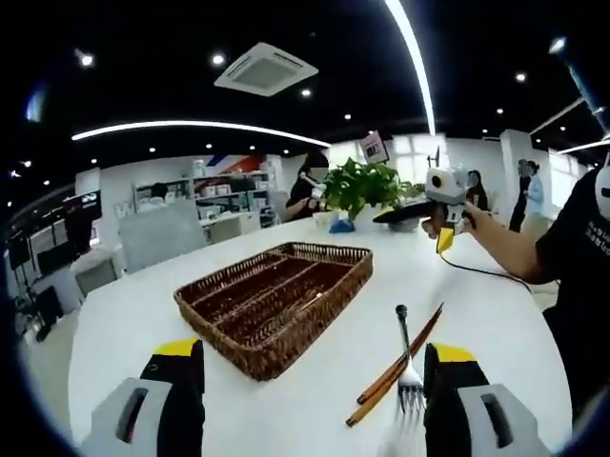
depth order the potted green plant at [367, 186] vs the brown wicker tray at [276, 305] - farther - the potted green plant
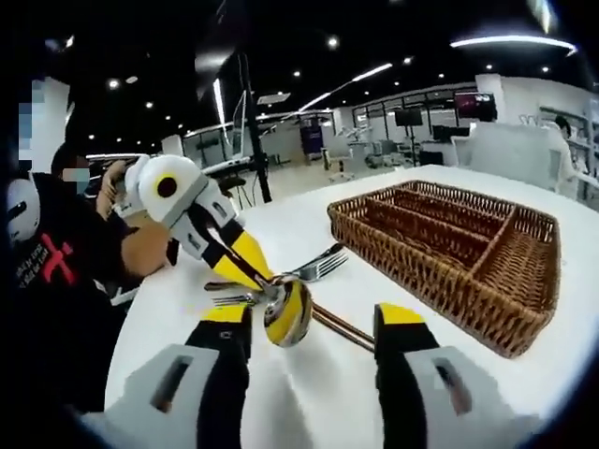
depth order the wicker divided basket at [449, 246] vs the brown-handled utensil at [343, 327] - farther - the wicker divided basket
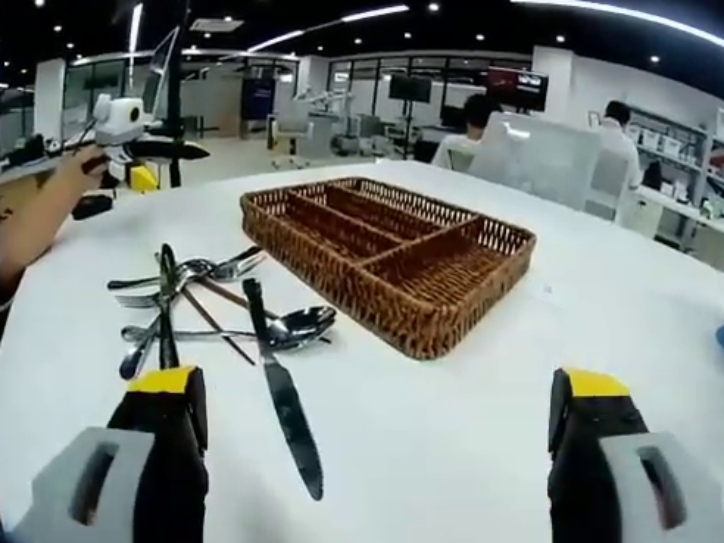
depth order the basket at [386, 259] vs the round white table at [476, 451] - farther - the basket
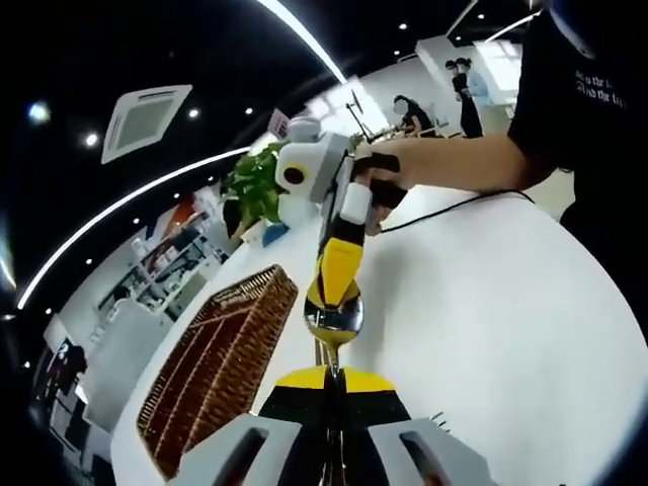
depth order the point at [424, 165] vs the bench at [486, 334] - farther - the point at [424, 165]
